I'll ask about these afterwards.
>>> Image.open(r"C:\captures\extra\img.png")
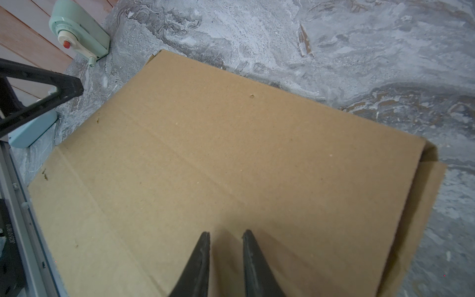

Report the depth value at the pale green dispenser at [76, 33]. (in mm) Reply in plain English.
The depth is 317 mm.
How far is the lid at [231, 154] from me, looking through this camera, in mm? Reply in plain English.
126 mm, roughly.
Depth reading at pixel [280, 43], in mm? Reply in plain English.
222 mm from the camera.
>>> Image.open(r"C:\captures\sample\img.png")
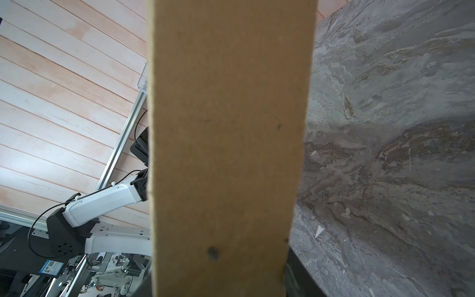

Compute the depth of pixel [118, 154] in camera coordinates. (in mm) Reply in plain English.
The depth is 703 mm.
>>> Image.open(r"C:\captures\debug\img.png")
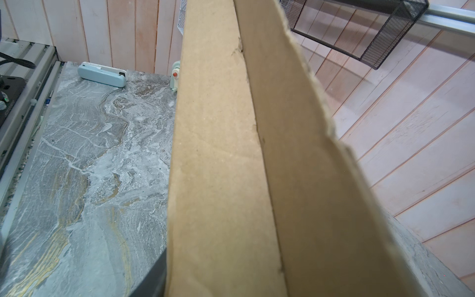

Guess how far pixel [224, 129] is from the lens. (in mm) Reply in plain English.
It's 88 mm away.
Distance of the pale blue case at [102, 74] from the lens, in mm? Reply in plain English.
428 mm or so.
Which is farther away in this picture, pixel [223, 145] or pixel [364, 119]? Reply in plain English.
Pixel [364, 119] is further.
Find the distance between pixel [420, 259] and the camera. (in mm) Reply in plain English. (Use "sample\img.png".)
It's roughly 160 mm from the lens.
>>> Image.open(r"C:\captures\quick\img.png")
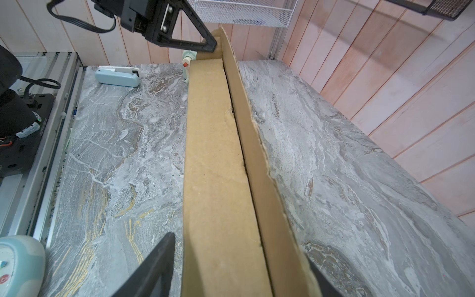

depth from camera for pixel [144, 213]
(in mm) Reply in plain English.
Its depth is about 260 mm.
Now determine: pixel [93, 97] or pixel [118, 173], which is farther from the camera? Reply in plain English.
It would be pixel [93, 97].
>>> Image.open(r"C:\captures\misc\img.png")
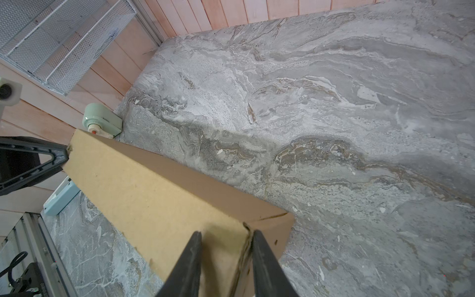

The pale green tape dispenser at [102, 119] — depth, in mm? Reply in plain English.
It's 447 mm away.
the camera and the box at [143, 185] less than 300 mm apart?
Yes.
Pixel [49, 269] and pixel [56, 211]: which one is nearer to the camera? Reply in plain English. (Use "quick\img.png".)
The nearer one is pixel [49, 269].
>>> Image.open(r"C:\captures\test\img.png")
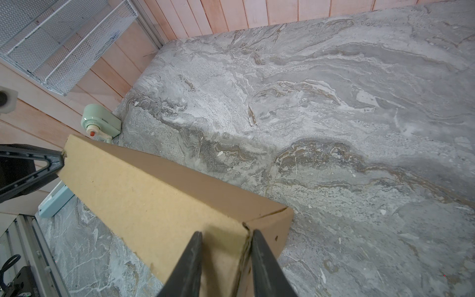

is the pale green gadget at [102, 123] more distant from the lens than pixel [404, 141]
Yes.
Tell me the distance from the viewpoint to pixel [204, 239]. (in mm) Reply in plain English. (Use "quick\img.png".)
That's 94 mm.
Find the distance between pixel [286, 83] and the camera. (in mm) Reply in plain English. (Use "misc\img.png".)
Around 330 mm.
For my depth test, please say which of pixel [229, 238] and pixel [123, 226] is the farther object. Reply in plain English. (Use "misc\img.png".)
Pixel [123, 226] is deeper.
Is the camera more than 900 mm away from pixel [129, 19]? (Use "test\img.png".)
No.
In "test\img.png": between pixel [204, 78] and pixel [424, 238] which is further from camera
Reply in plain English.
Pixel [204, 78] is further.
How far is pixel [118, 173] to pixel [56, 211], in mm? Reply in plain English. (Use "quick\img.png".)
Roughly 92 mm.
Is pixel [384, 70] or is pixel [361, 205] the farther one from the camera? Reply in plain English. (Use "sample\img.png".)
Pixel [384, 70] sits farther back.
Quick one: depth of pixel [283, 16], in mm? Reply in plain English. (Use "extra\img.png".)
It's roughly 236 mm from the lens.
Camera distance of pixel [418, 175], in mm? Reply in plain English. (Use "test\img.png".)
I'd estimate 197 mm.
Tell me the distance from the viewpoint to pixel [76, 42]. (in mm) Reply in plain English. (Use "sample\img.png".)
Pixel [76, 42] sits about 644 mm away.
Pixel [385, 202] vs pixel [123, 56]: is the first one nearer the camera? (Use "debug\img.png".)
Yes.
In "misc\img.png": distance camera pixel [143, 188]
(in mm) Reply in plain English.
136 mm.
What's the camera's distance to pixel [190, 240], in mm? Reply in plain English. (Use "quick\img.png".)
Its depth is about 94 mm.
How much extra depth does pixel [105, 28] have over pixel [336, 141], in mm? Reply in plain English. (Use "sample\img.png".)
That's about 367 mm.
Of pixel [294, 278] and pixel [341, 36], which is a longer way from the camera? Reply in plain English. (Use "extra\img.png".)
Pixel [341, 36] is the farther one.
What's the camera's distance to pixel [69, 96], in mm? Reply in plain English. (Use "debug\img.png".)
367 mm from the camera.
